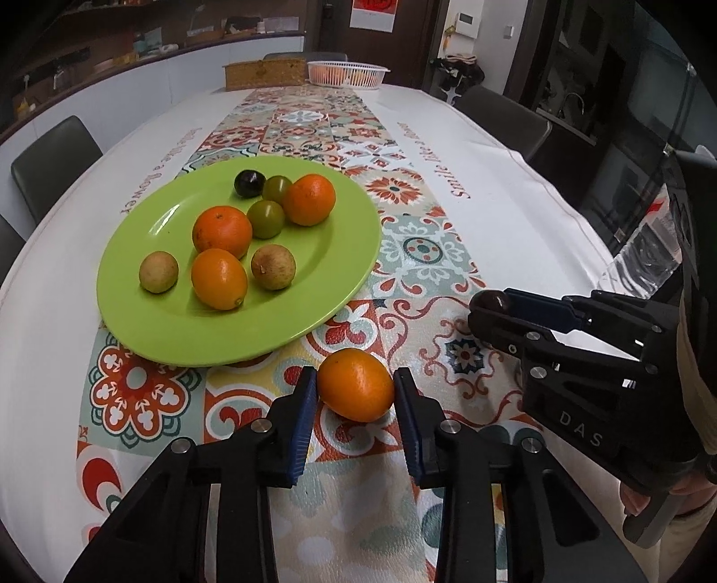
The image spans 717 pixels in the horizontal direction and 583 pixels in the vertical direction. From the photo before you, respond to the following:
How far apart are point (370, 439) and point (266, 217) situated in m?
0.15

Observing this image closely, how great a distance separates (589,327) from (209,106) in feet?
2.58

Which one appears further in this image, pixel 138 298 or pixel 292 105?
pixel 292 105

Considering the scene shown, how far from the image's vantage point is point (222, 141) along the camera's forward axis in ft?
1.05

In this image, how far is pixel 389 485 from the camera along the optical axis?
0.11m

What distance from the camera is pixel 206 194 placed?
0.700 ft

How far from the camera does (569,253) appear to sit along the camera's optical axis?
253mm

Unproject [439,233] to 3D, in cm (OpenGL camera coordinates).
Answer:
(7.3, 6.2, -22.6)

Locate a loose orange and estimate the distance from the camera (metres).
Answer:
(356, 386), 0.106 metres

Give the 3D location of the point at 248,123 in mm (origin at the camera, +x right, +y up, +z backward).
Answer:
(-184, 311, -373)

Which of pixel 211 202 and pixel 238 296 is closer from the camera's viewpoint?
pixel 238 296

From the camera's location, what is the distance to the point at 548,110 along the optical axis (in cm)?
132.3

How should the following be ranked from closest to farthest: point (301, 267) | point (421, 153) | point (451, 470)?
point (451, 470)
point (301, 267)
point (421, 153)

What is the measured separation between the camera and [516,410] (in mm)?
138

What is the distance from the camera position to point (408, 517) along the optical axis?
0.10m

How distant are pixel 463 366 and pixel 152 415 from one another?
0.594ft

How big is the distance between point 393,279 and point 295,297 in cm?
7.1

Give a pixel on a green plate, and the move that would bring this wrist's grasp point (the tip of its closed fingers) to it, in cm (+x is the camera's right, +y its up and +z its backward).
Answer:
(179, 332), offset (-9.5, 2.0, 0.4)

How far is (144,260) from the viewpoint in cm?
13.6
